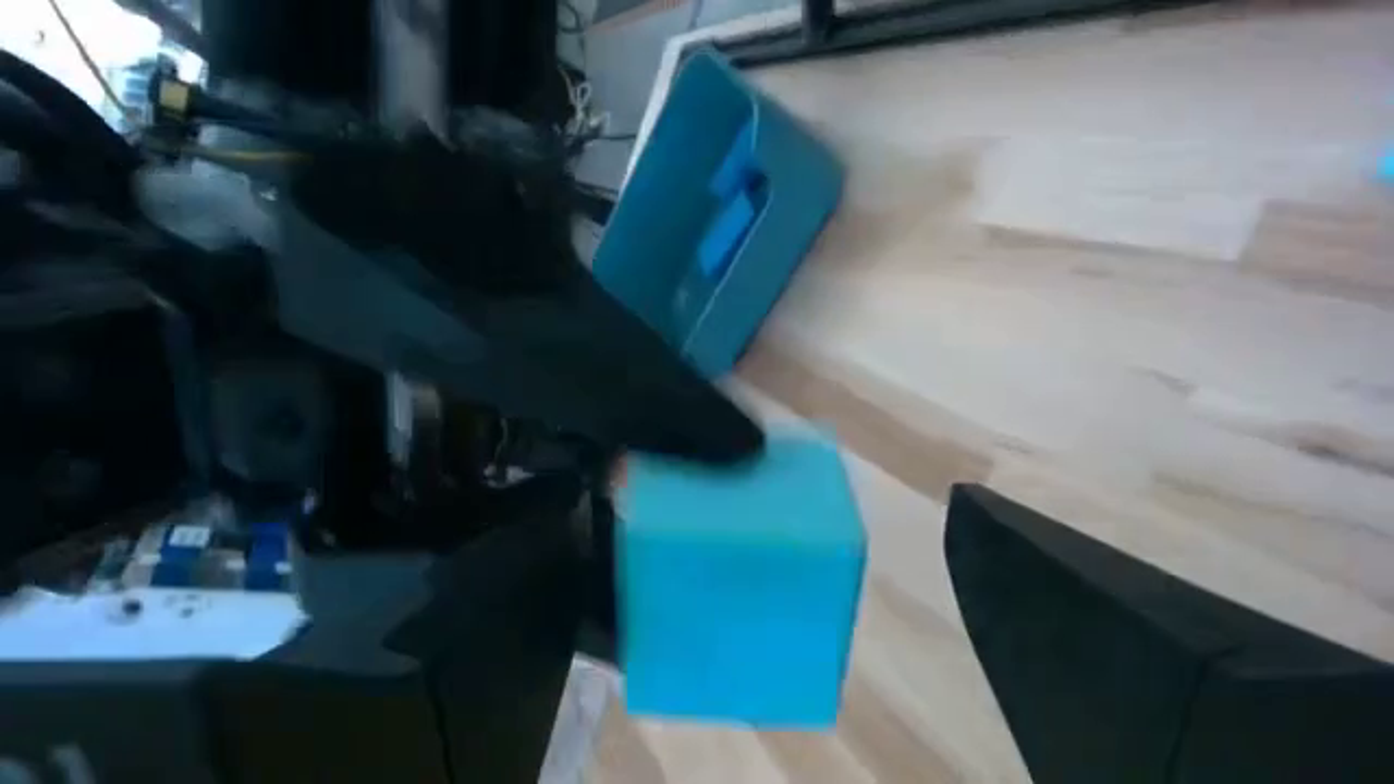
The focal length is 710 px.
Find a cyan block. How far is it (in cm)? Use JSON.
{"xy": [737, 541], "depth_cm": 8.6}
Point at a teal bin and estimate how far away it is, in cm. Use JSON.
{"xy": [732, 192], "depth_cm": 49.8}
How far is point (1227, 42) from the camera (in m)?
0.262
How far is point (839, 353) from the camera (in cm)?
41.0
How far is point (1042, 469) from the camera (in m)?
0.292
